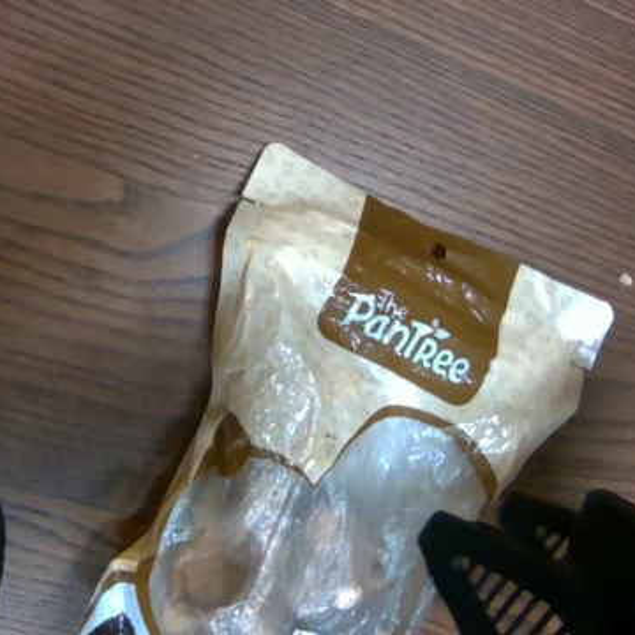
1. is it lined up with the Pantree snack bag at 403,346 within 4 centimetres or not
Reply YES or NO.
NO
2. The Pantree snack bag at 403,346: still ahead of the fingertips after they advance 20 centimetres in the direction they face? Reply YES or NO.
NO
